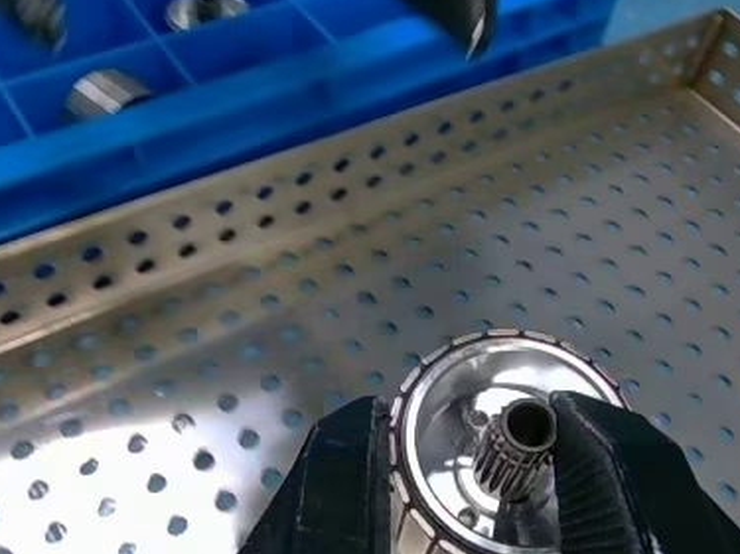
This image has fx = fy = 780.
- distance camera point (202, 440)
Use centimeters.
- 22.8 centimeters
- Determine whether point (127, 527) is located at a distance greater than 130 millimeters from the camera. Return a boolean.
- true
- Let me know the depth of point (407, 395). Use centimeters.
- 10.9 centimeters
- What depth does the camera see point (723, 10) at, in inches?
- 13.3 inches
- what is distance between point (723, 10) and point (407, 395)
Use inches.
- 11.9 inches
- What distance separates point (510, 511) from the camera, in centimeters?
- 10.0 centimeters
